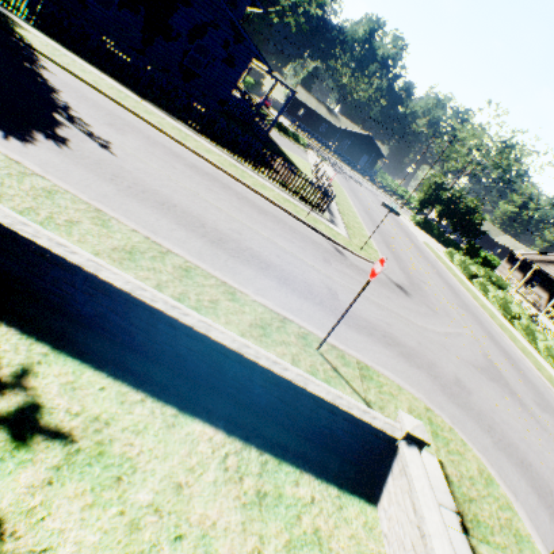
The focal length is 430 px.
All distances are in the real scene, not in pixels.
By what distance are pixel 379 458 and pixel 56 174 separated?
7.88 meters

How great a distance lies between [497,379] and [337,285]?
279 inches

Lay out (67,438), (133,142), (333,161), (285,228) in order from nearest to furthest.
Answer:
(67,438) < (133,142) < (285,228) < (333,161)

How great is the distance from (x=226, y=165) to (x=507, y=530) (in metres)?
14.8

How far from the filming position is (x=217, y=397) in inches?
241

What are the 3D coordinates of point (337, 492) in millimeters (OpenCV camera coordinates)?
(857, 2825, 6078)

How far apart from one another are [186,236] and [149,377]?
4.76 meters

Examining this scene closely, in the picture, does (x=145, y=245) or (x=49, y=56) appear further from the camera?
(x=49, y=56)

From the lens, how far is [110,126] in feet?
44.1

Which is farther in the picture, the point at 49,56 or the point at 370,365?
the point at 49,56

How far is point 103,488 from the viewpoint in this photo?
446cm

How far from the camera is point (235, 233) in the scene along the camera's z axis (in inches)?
472

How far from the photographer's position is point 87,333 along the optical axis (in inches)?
227

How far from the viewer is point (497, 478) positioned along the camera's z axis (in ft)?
28.6

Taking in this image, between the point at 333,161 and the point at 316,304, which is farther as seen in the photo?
the point at 333,161

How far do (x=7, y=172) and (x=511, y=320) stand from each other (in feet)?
95.9

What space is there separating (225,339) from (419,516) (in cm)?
322

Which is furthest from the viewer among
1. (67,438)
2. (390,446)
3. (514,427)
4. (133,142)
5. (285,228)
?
(285,228)

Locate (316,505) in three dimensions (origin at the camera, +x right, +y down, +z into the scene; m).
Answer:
(0.53, 2.78, 5.68)

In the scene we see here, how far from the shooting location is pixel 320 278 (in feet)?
42.8

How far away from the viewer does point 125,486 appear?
4575 mm

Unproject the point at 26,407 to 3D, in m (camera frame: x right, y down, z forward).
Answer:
(-2.36, 1.21, 4.69)

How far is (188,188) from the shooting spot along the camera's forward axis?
42.2ft
